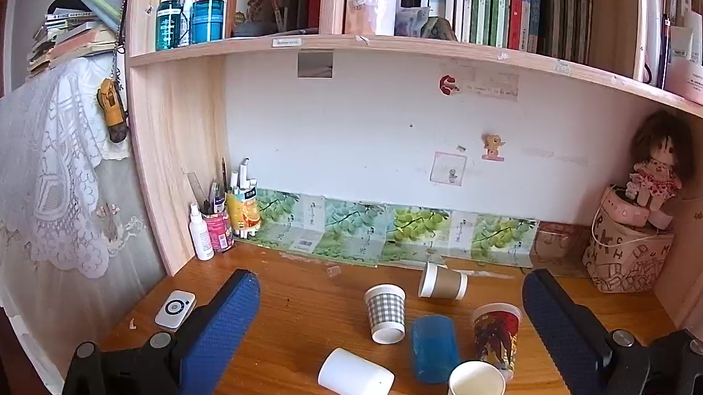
(1) A vertical partition drawn in the image halfway between the spray bottle @ <201, 231> and the blue cup @ <434, 349> splits the picture in two. Which part holds the spray bottle @ <201, 231>: right or left?
Solution: left
(2) If a fog effect that thickens with distance were added to this image, which of the doll or the white paper cup @ <473, 392> would look more washed out?
Solution: the doll
(3) If this image were projected onto a thin translucent screen, which side of the doll would the checked cup @ <385, 313> seem to be on, left or right, to someone standing beside the projector?
Solution: left
